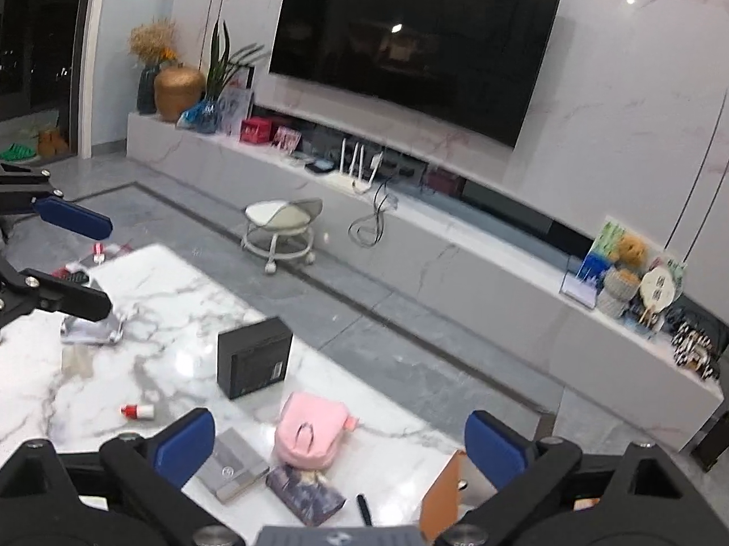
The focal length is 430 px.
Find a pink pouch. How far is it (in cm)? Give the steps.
Position in the image: (312, 424)
Opposite edges: (278, 423), (340, 442)
Span in pixels = sqrt((340 - 278)^2 + (442 - 423)^2) = 65 px
Real span ≈ 8.4 cm
Depth = focal length * real span / span in pixels = 430 * 8.4 / 65 = 55.6 cm
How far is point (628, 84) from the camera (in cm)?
109.7
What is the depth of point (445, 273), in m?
1.579
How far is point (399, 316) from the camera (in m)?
1.599
